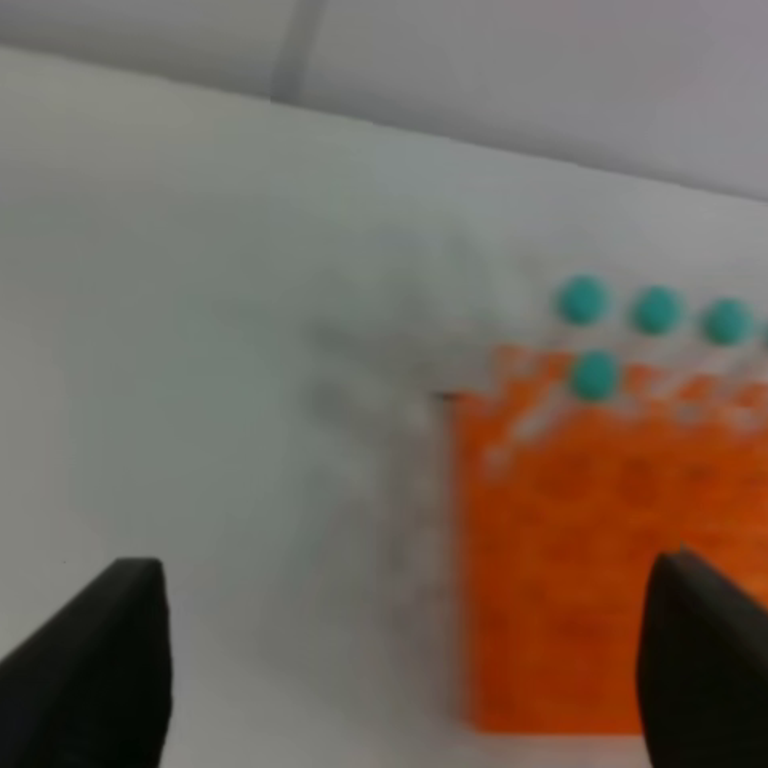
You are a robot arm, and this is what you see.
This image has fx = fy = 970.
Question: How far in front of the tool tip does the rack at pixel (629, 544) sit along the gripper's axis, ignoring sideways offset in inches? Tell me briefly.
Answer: Something like 11.8 inches.

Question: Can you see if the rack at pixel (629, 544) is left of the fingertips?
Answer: No.

